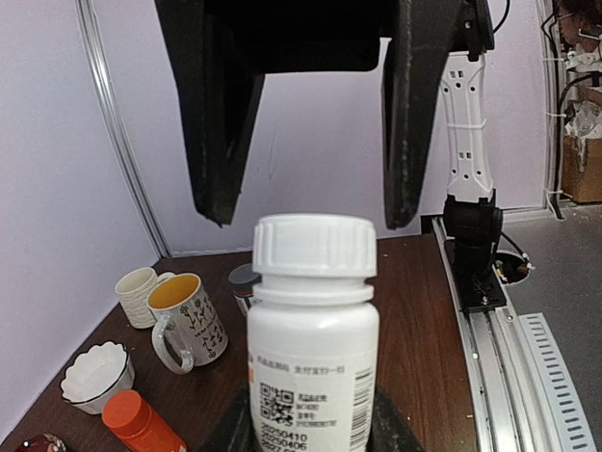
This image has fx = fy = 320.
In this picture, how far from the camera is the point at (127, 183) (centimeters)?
About 79.2 centimeters
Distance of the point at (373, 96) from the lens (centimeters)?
About 60.3 centimeters
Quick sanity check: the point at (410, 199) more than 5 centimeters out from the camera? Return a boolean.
True
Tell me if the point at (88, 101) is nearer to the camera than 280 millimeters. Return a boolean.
False
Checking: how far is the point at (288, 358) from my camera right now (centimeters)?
About 6.2 centimeters
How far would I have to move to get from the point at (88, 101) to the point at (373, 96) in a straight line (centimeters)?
About 69.0 centimeters
